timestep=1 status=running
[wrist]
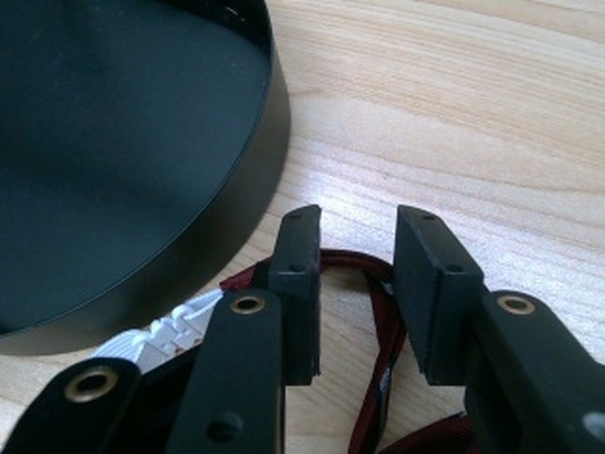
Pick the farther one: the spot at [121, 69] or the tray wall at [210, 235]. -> the spot at [121, 69]
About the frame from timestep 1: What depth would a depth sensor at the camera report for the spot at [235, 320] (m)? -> 0.066 m
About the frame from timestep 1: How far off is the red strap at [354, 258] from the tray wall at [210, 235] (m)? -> 0.042 m
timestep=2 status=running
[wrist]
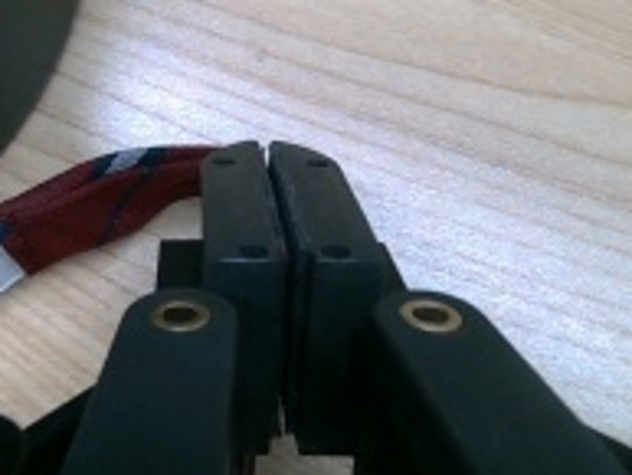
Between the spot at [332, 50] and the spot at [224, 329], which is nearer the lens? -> the spot at [224, 329]
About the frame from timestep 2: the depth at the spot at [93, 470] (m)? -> 0.051 m
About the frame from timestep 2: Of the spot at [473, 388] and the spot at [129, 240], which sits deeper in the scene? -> the spot at [129, 240]
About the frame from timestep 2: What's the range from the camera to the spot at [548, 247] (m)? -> 0.123 m
